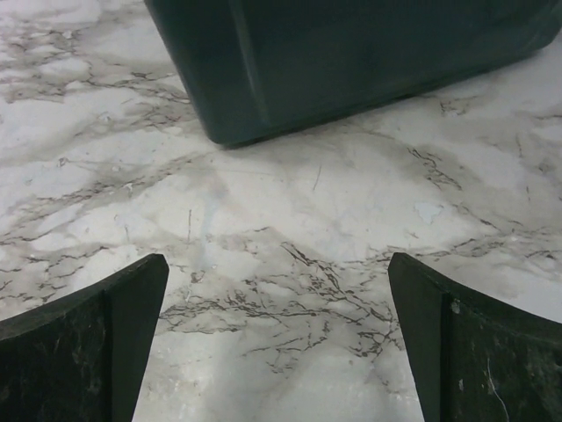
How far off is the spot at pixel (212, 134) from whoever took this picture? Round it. about 9 inches
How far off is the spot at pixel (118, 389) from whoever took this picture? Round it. about 4 inches
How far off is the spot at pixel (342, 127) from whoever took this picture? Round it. about 10 inches
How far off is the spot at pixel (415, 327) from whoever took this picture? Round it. about 5 inches
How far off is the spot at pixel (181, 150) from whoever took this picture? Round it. about 10 inches
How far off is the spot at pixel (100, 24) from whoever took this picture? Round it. about 14 inches
